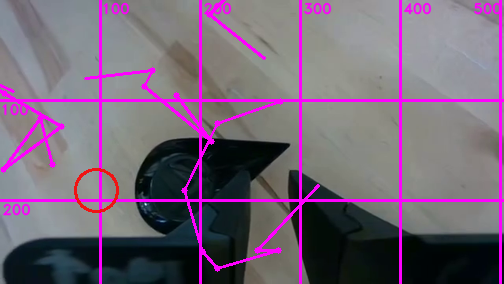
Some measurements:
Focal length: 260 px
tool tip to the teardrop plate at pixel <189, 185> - 47 millimetres
